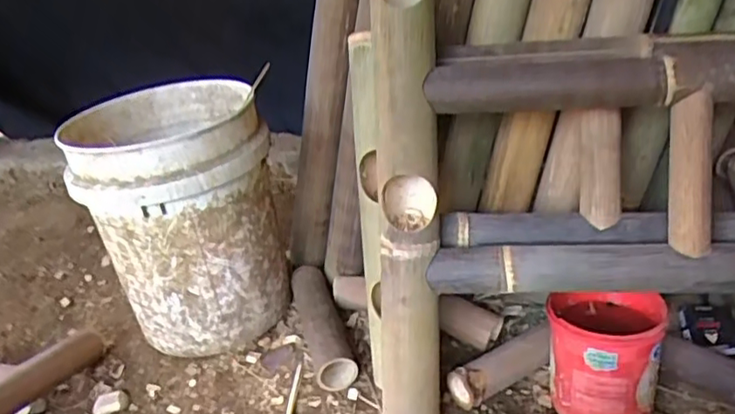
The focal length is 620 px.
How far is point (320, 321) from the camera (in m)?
0.96
